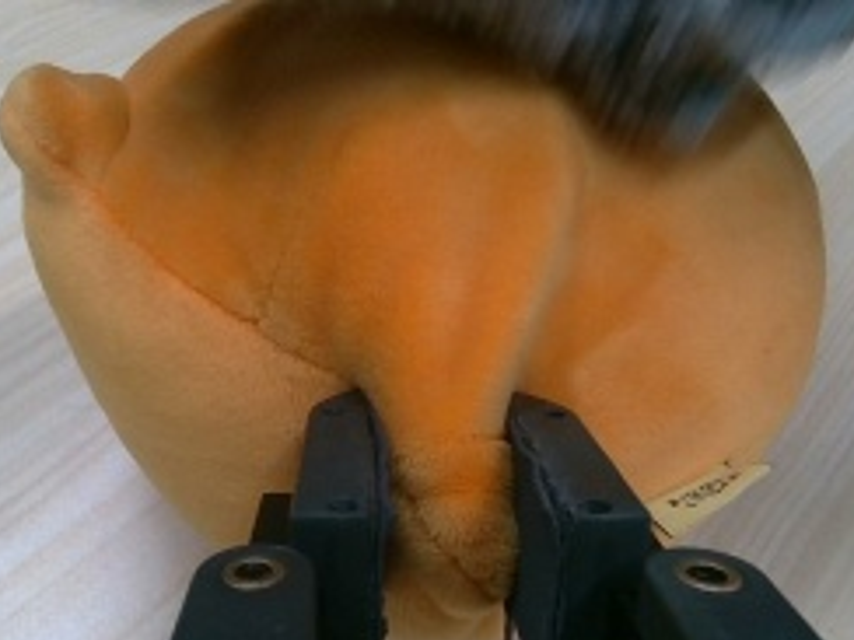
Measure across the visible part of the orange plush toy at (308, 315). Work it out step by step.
Actual size ≈ 11.5 cm
Endpoints: (35, 261), (790, 412)
Size in pixels = sqrt((790 - 35)^2 + (412 - 261)^2) = 770 px
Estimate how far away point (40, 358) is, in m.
0.192
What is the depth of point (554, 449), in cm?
8.5
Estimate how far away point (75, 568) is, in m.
0.161
